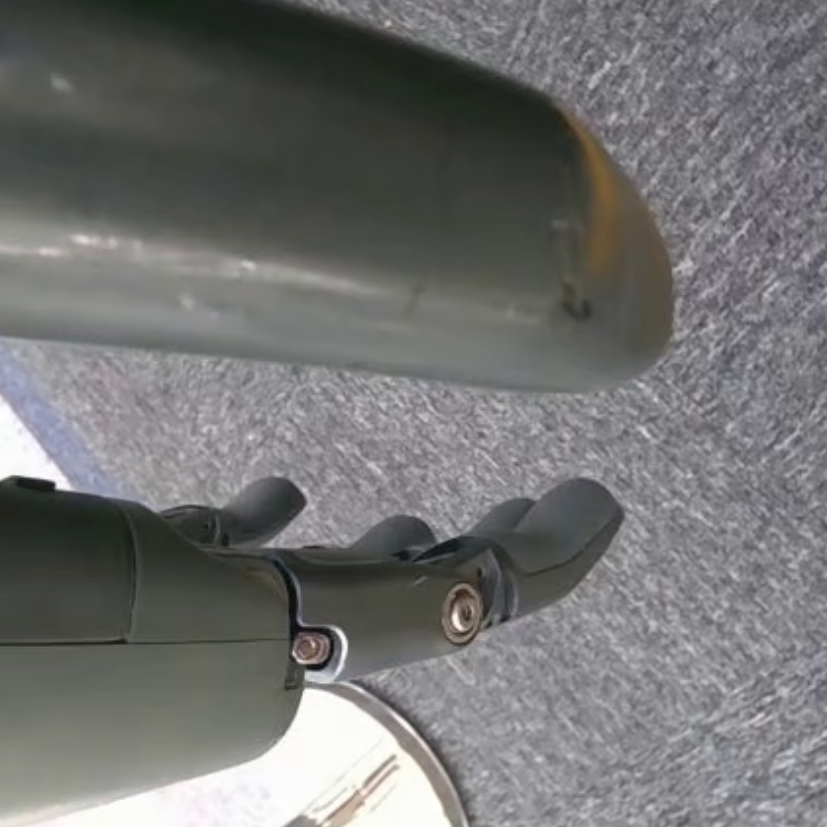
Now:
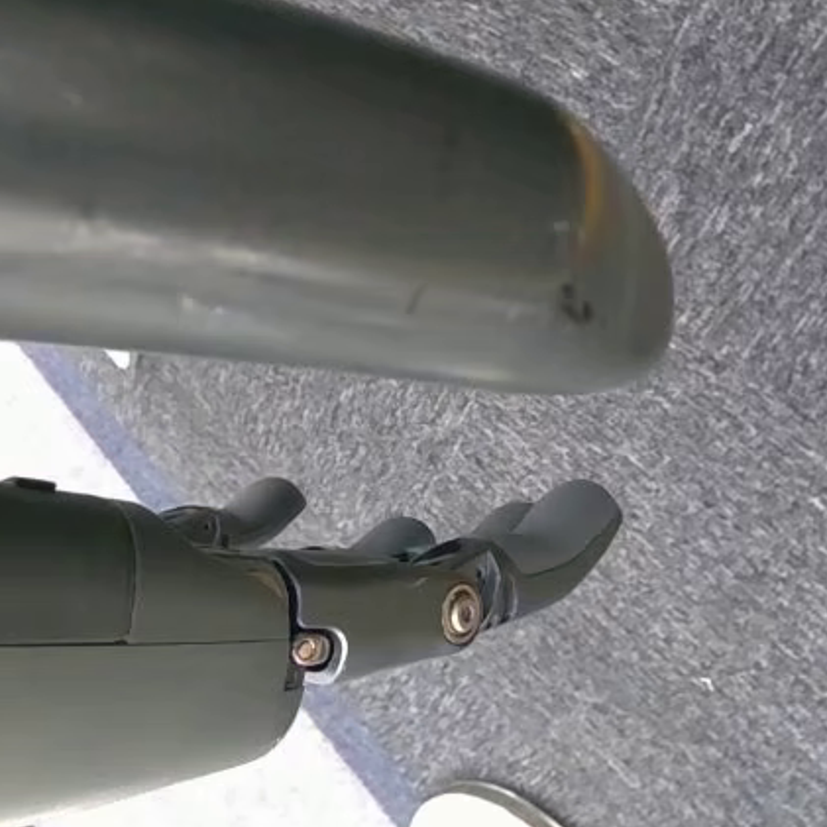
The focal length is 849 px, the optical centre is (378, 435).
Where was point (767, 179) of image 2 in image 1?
[621, 119]
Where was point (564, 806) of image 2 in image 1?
[407, 700]
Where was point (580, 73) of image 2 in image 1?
out of view
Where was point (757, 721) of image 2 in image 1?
[579, 627]
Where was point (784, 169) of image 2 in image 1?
[637, 111]
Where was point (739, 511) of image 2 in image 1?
[576, 435]
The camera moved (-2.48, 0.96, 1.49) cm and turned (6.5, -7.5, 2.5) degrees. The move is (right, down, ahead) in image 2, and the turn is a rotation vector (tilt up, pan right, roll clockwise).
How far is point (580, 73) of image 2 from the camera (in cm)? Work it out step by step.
Same point in image 1: out of view, so can't triangulate
Depth by eye: about 63.6 cm
